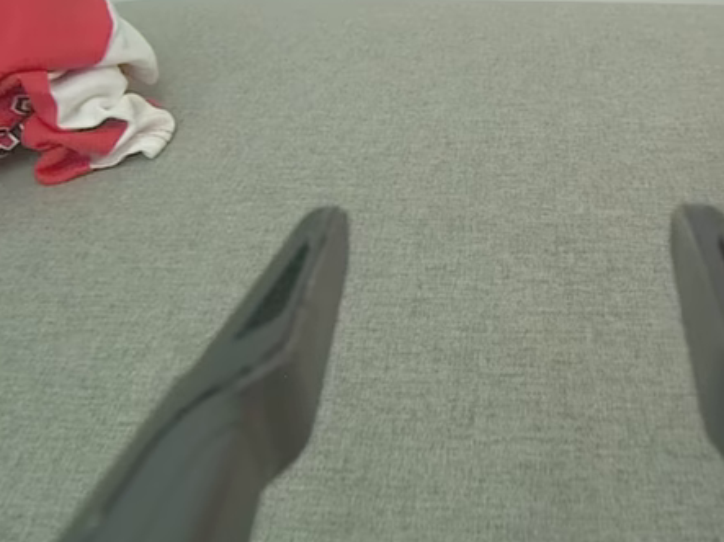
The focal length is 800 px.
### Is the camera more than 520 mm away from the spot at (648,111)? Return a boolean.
false

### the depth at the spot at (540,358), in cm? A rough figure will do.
23 cm

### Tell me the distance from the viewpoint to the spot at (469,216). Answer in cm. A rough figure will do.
28 cm

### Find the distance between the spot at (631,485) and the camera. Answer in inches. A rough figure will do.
8 in

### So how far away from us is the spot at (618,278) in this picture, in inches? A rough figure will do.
10 in

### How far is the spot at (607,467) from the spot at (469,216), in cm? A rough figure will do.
11 cm

